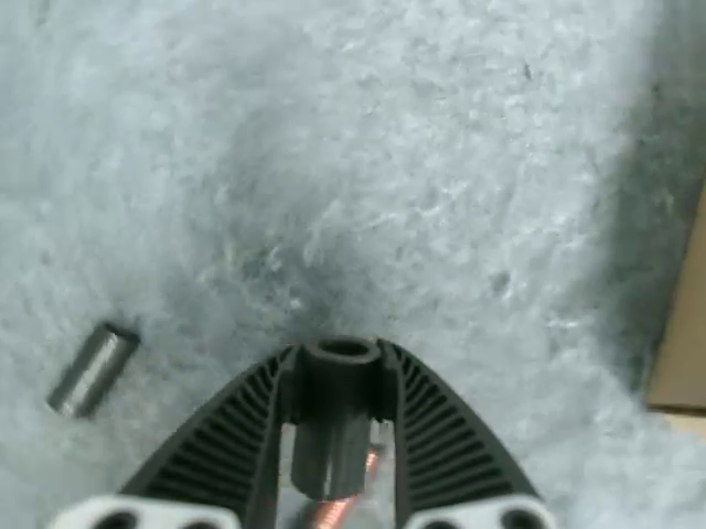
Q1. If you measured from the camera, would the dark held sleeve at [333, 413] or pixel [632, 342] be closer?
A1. The dark held sleeve at [333, 413]

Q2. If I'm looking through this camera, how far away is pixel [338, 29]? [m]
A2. 0.211 metres

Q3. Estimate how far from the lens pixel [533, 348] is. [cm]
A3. 16.6 centimetres

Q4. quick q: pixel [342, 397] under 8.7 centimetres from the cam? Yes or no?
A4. No

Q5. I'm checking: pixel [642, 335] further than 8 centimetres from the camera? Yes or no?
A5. Yes

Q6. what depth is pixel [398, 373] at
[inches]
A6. 4.5 inches

